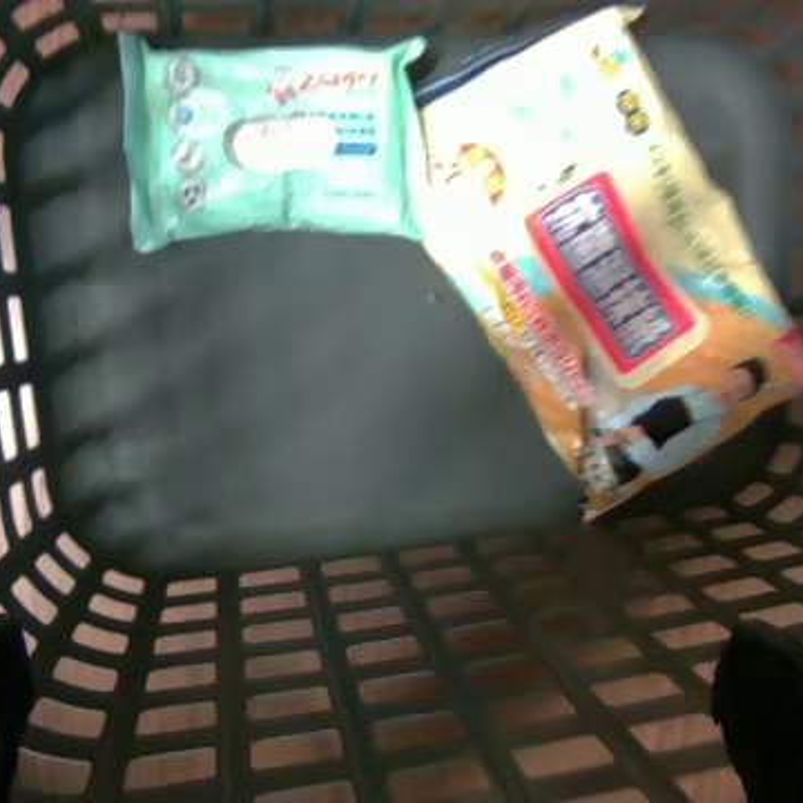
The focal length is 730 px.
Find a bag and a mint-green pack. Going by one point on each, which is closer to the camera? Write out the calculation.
Bag: pixel (583, 235), depth ≈ 32.4 cm
Mint-green pack: pixel (271, 132), depth ≈ 29.1 cm
Depths: 29.1 < 32.4
Answer: mint-green pack
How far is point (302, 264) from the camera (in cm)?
32.9
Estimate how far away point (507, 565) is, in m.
0.318
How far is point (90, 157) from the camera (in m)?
0.306
